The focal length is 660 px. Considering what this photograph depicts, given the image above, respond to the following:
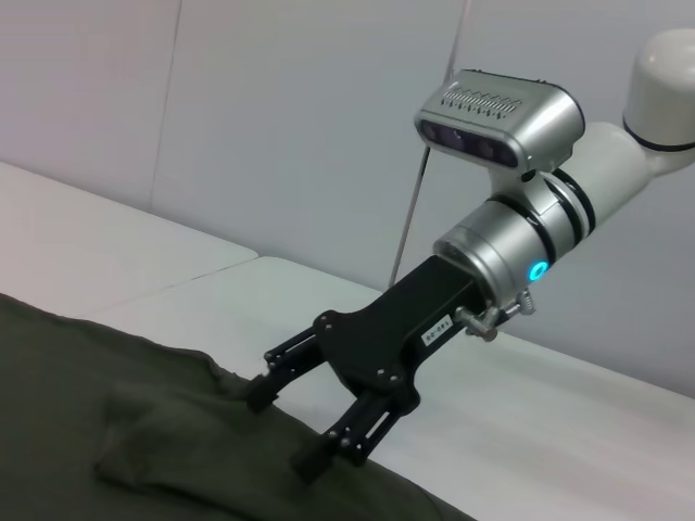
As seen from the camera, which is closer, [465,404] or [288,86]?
[465,404]

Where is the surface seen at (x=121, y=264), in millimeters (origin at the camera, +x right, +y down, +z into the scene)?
(-245, -1, 743)

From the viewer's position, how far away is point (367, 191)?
0.867m

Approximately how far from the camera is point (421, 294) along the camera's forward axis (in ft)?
1.368

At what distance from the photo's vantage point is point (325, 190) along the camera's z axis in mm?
886

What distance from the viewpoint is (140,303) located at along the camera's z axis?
2.131ft

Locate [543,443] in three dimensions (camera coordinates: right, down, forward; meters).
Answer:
(0.171, 0.151, 0.564)

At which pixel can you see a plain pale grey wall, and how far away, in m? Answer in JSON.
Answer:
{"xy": [273, 121], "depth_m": 0.892}

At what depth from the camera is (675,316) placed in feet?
2.545

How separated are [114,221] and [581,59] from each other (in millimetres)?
619

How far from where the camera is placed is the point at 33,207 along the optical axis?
34.20 inches

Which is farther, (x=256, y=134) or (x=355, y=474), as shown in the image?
(x=256, y=134)

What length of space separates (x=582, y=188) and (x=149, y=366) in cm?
33.9

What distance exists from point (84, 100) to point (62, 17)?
0.119 m

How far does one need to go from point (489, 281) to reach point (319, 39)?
54.3 centimetres

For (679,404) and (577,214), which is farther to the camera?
(679,404)

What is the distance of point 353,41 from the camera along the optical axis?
2.741ft

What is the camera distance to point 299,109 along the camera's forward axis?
877 millimetres
